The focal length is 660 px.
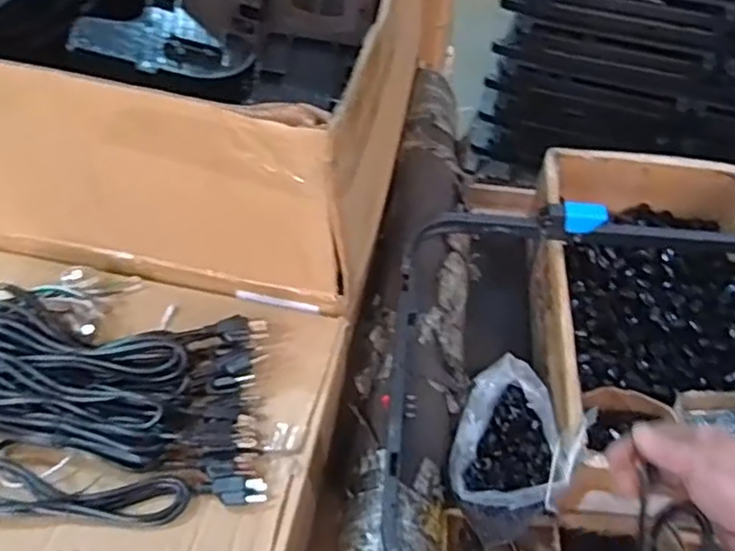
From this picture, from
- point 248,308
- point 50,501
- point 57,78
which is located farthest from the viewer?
point 248,308

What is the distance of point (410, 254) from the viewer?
0.870 m

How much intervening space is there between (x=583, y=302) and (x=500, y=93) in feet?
3.349

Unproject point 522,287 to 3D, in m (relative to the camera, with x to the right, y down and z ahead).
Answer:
(0.261, 0.020, 1.096)

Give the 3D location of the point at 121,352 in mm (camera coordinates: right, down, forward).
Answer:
(-263, 83, 720)

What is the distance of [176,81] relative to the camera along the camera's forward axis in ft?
2.157

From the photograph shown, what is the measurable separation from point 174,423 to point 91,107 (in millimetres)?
319

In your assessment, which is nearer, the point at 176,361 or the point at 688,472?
the point at 688,472

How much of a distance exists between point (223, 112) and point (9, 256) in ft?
1.411

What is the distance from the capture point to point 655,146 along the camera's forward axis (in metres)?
1.836

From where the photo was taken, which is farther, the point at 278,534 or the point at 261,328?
the point at 261,328

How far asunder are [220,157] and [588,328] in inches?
25.22

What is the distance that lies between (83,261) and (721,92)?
1.580m

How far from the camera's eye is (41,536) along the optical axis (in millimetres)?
634

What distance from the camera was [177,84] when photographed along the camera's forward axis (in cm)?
65.6

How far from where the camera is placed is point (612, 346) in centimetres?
99.0

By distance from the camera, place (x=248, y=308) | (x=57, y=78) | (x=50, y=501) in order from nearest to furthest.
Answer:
1. (x=57, y=78)
2. (x=50, y=501)
3. (x=248, y=308)

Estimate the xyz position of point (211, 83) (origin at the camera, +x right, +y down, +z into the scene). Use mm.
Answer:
(-159, -196, 680)

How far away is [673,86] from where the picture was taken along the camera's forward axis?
168.0cm

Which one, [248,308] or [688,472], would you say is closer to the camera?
[688,472]

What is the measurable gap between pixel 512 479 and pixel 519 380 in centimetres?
12.2

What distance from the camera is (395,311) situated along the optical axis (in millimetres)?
830

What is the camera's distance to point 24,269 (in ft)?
2.733
